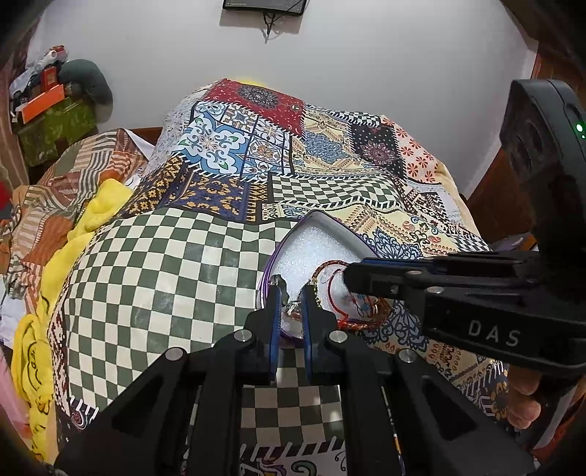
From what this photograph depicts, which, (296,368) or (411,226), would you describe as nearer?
(296,368)

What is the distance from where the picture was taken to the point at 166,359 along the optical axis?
2.40 inches

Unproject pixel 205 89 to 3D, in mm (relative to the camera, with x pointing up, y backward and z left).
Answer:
(351, -427, 212)

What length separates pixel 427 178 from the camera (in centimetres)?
52.7

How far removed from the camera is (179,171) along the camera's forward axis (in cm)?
25.0

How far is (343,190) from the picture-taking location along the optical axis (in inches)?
12.23

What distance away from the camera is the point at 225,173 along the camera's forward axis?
0.311m

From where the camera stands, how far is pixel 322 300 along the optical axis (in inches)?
5.91

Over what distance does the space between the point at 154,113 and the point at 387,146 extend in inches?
51.04

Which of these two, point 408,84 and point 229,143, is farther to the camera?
point 408,84

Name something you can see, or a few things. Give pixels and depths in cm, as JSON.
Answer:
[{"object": "small silver trinket", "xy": [293, 307], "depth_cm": 14.2}]

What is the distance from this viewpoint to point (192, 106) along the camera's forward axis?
35.8 centimetres

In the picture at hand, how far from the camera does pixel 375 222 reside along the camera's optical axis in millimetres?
250

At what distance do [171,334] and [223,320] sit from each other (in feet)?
0.126

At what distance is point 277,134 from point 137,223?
34.1 cm

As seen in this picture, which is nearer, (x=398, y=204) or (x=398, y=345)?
(x=398, y=345)

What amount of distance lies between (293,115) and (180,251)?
48.3cm

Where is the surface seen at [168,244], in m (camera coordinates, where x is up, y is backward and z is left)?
(-0.006, -0.154, 0.096)
